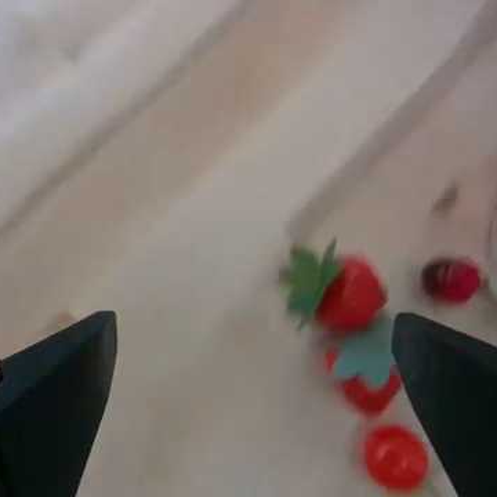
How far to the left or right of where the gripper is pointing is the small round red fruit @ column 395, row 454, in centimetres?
To line the gripper up with the small round red fruit @ column 395, row 454, it needs to move 6.1 centimetres to the right.
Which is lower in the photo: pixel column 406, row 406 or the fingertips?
Pixel column 406, row 406 is lower in the photo.
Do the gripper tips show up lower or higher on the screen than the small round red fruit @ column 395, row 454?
In the frame, the gripper tips appear higher than the small round red fruit @ column 395, row 454.
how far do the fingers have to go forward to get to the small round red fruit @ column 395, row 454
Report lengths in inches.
The approach depth from the fingertips to the small round red fruit @ column 395, row 454 is about 1.7 inches.
